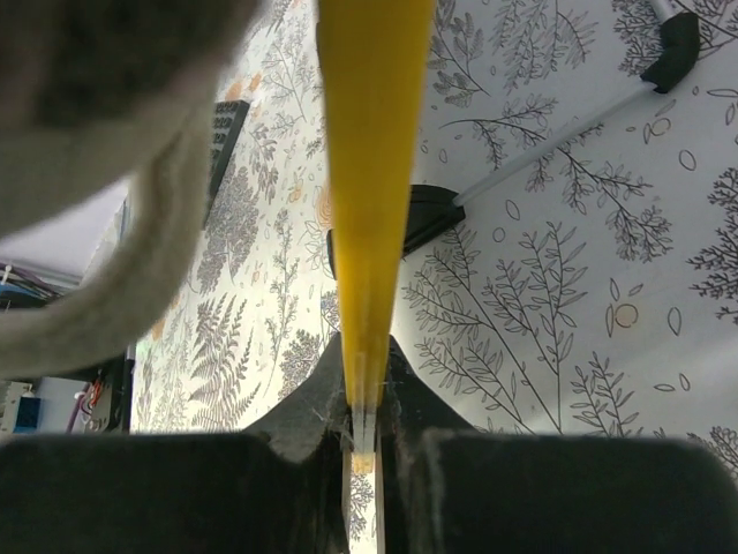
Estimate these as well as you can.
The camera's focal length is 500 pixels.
The surface at (281, 49) and the surface at (694, 207) sit about 388 mm from each other.
Taking the surface at (594, 404) as the reference, the surface at (293, 351) is farther away by 138 mm.
Measured point to point, the surface at (293, 351) and the surface at (245, 139) are 241 mm apart.
From the lens, the surface at (281, 49) is about 444 mm away.
Between the surface at (594, 404) and the surface at (672, 330), the distance is 32 mm.
